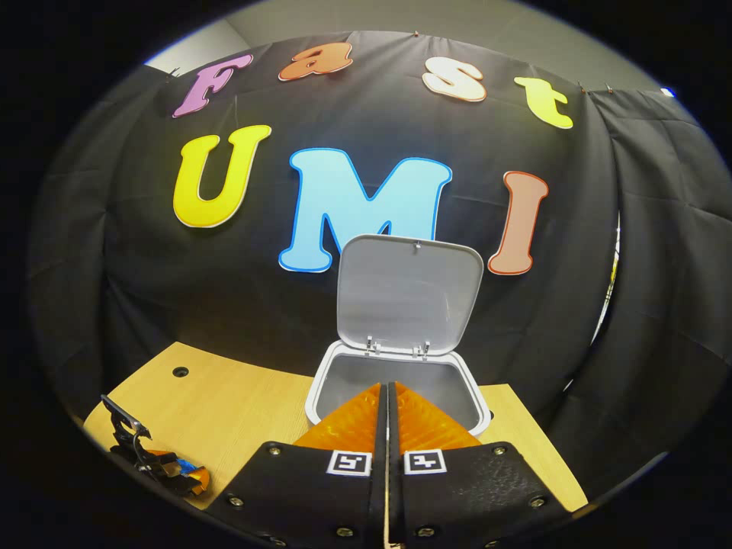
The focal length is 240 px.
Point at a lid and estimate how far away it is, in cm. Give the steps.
Pixel: (406, 277)
Edge pixels: (337, 287), (473, 304)
Size in the image = sqrt((473 - 337)^2 + (304 - 287)^2) = 137 px
True size: about 19.0 cm
Depth = focal length * true size / size in the image = 240 * 19.0 / 137 = 33.3 cm
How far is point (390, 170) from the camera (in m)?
0.47
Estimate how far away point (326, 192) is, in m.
0.46
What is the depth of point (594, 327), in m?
0.53
